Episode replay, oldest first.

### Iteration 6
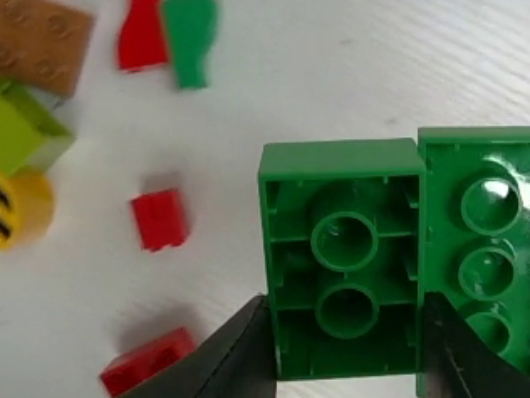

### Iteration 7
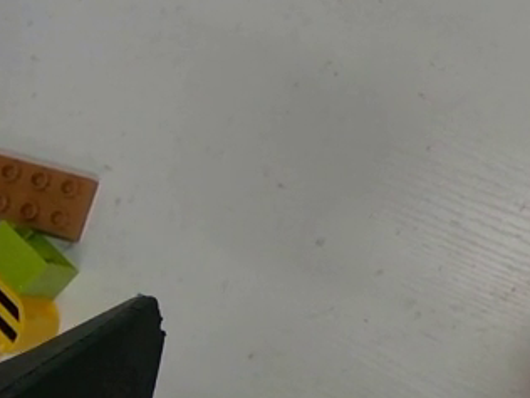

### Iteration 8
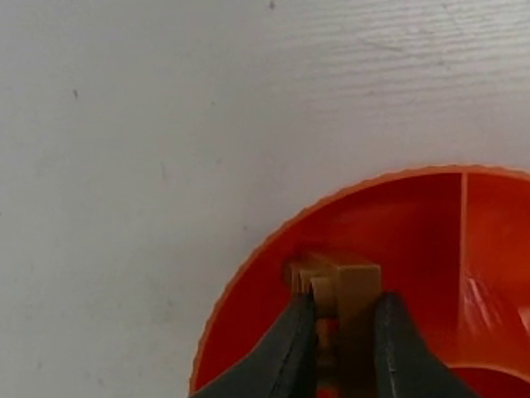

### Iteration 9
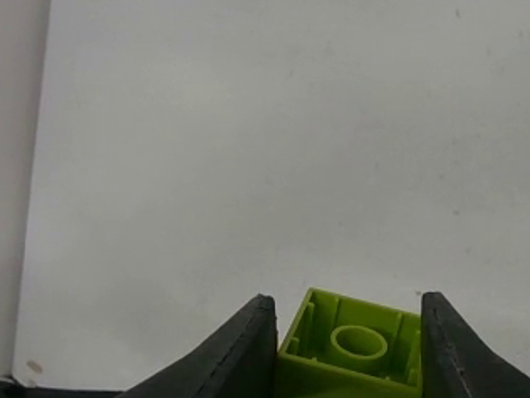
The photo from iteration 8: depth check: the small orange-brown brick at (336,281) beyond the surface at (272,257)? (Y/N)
N.

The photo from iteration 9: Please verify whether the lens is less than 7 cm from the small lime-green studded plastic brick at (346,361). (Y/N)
N.

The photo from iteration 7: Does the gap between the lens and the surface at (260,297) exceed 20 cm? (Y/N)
Y.

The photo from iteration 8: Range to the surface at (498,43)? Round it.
25 cm.

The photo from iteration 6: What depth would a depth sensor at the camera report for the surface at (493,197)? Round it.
14 cm.

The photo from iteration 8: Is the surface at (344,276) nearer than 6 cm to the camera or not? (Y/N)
N.

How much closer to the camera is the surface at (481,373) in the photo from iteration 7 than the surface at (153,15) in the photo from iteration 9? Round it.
24 cm.

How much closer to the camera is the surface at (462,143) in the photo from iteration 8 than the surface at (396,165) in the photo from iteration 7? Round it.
7 cm.

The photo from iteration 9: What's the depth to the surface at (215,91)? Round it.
48 cm.

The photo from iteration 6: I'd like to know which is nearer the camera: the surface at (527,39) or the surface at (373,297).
The surface at (373,297).

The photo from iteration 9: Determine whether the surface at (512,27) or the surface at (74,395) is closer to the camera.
The surface at (74,395).

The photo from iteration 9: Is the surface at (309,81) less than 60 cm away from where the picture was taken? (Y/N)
Y.

